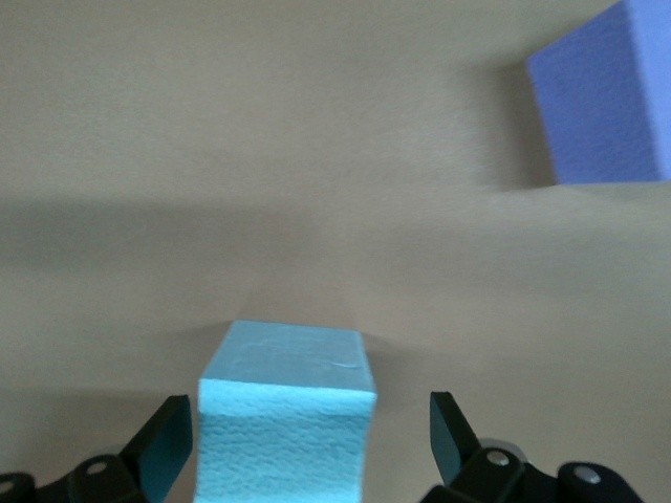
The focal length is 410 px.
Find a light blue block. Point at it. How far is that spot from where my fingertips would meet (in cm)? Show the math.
Where the fingertips would meet: at (311, 400), depth ≈ 16.4 cm
Light blue block: at (287, 395), depth ≈ 12.6 cm
Forward = object depth − fingertip depth = 12.6 − 16.4 = -3.8 cm
Right of the fingertips ≈ -0.5 cm
Down from the fingertips ≈ -1.5 cm
Total distance = √(forward² + right² + down²) = √((-3.8)² + (-0.5)² + (-1.5)²) = 4.1 cm
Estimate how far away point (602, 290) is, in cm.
19.9
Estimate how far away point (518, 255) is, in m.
0.194
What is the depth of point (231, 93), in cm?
17.7
